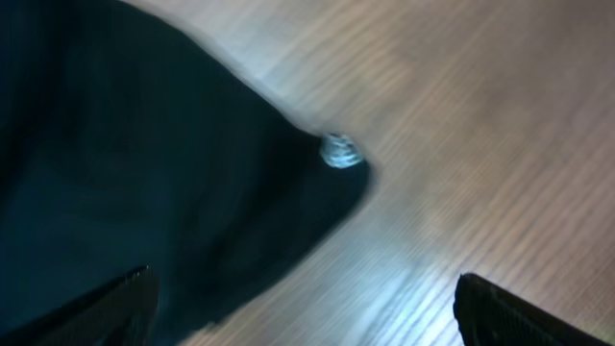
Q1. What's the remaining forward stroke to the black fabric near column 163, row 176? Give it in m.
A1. Only counting the approach direction, the black fabric near column 163, row 176 is forward of the fingertip plane by 0.093 m.

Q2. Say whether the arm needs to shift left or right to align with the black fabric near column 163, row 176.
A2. From the hand's current position, the black fabric near column 163, row 176 is to the left.

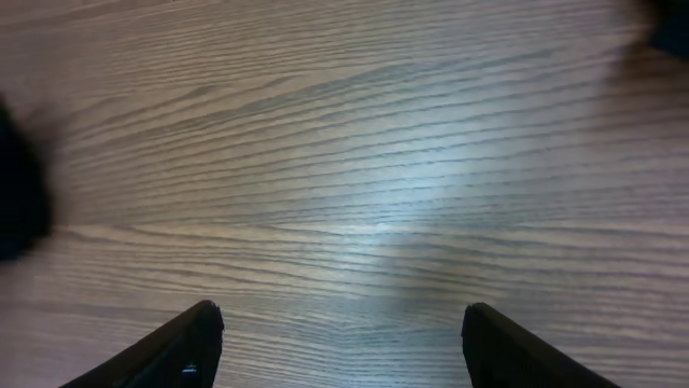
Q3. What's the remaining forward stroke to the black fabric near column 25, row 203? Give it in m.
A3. Only counting the approach direction, the black fabric near column 25, row 203 is forward of the fingertip plane by 0.224 m.

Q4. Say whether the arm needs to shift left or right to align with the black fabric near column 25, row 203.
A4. From the hand's current position, the black fabric near column 25, row 203 is to the left.

